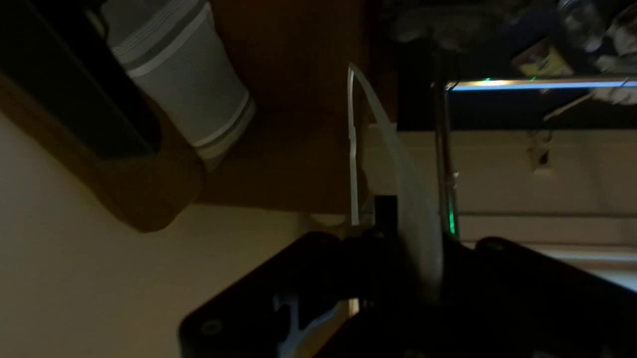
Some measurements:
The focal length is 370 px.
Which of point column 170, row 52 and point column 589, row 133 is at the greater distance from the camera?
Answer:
point column 589, row 133
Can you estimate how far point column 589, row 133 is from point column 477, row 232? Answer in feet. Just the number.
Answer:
2.4
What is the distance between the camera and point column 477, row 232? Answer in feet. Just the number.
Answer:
5.0
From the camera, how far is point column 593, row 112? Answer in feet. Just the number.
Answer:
4.2
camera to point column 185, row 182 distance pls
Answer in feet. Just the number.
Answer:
4.2
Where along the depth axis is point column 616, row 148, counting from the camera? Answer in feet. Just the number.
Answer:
5.4
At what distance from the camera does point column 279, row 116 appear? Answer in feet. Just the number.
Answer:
4.4
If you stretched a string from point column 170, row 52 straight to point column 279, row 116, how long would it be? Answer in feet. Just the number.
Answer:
1.5
